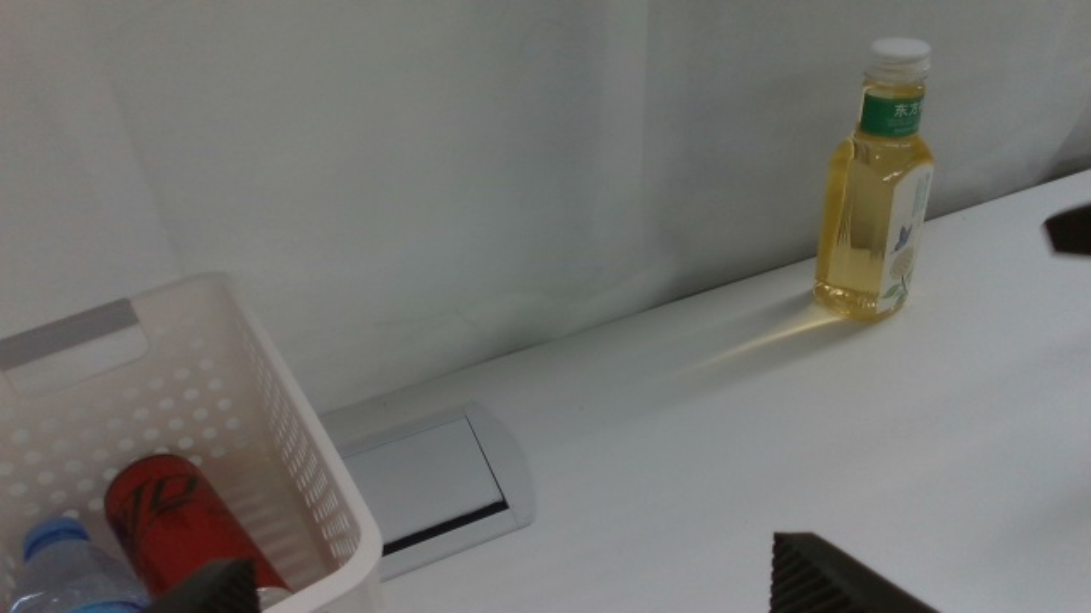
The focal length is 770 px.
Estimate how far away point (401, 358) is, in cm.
56.1
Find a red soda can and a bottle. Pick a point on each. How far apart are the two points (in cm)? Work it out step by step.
Red soda can: pixel (176, 527), depth ≈ 39.6 cm
Bottle: pixel (880, 162), depth ≈ 50.3 cm
Difference in the image plane ≈ 45.5 cm
Depth difference = 50.3 − 39.6 = 10.7 cm
Distance = √(difference in the image plane² + depth difference²) = √(45.5² + 10.7²) = 46.7 cm
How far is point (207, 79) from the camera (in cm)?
40.7
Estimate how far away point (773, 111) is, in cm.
57.2
